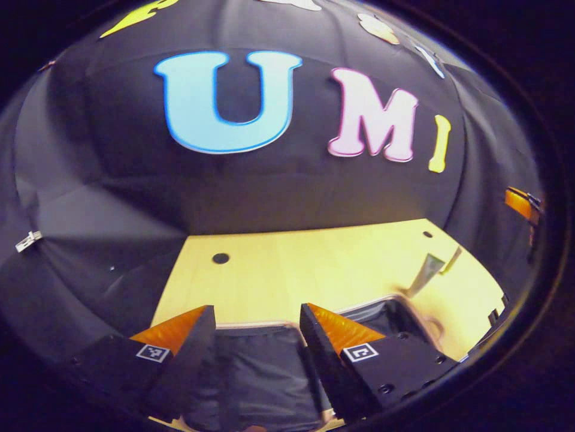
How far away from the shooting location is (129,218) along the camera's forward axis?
0.44 meters

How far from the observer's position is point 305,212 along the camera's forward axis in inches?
24.80

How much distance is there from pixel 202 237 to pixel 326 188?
1.471ft

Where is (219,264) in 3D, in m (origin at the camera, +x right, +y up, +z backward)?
(-0.185, -0.152, -0.489)

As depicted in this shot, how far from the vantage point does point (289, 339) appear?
25.2cm

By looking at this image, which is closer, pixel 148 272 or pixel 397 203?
pixel 148 272

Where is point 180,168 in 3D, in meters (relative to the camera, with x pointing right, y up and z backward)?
(-0.271, 0.141, -0.425)

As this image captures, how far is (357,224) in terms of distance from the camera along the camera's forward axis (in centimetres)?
73.3

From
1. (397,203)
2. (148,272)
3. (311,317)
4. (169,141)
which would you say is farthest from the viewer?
(397,203)

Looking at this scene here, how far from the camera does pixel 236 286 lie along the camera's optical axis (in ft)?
1.39

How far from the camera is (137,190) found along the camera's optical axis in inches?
16.56

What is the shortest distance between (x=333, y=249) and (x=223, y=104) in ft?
1.84

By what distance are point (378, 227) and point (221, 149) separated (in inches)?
27.18

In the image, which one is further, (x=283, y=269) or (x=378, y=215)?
(x=378, y=215)

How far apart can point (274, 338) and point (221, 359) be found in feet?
0.32

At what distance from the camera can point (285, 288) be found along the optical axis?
43.3 cm

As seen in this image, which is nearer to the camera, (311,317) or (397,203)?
(311,317)

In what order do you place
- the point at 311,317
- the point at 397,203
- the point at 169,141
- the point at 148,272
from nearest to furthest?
the point at 311,317
the point at 169,141
the point at 148,272
the point at 397,203

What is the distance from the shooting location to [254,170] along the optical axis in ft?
1.61

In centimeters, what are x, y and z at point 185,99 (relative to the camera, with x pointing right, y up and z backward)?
(-21.0, 29.7, -30.4)

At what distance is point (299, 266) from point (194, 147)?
0.44 metres

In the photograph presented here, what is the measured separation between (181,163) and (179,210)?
175mm

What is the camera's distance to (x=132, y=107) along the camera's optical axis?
0.867 ft
